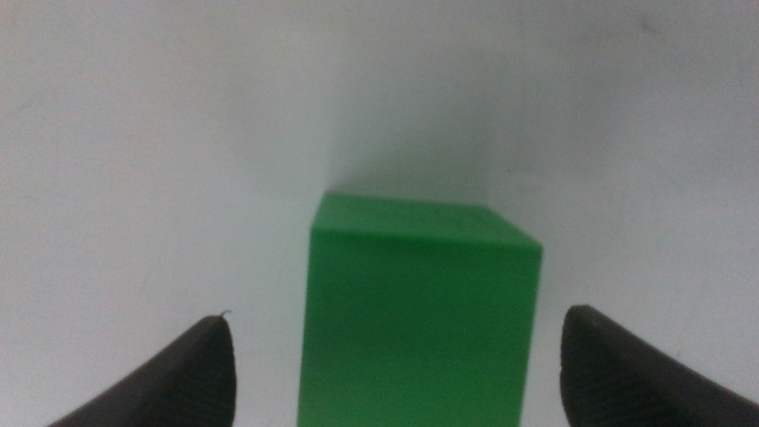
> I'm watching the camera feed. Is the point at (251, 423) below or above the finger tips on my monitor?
below
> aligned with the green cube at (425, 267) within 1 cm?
nope
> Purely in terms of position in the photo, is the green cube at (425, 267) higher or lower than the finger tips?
higher
